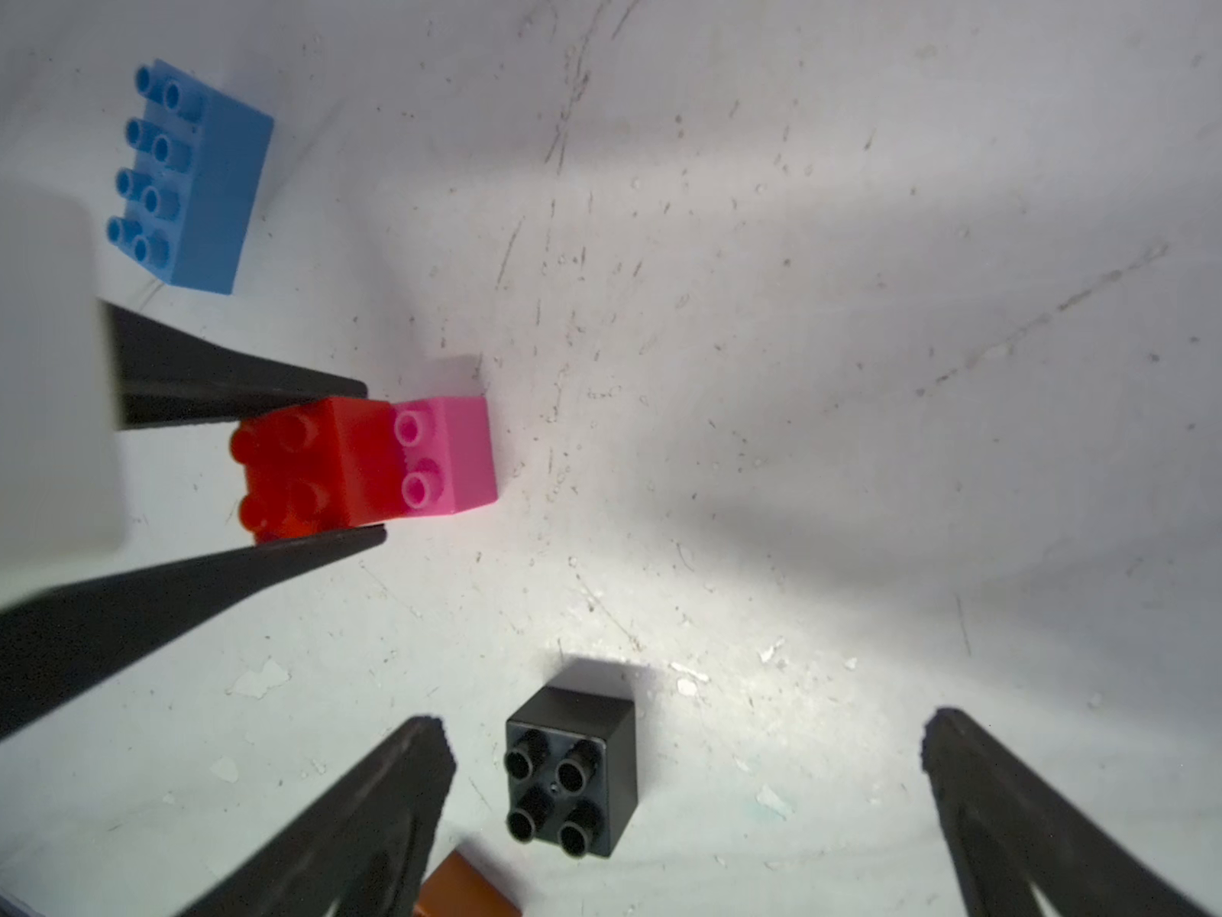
What's farther from the viewpoint: the blue brick seen at column 189, row 176 or the black brick seen at column 573, row 763? Answer in JSON.
=> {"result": "blue brick"}
Compute the real length of the blue brick seen at column 189, row 176. In m, please. Answer in JSON.
=> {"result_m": 0.063}
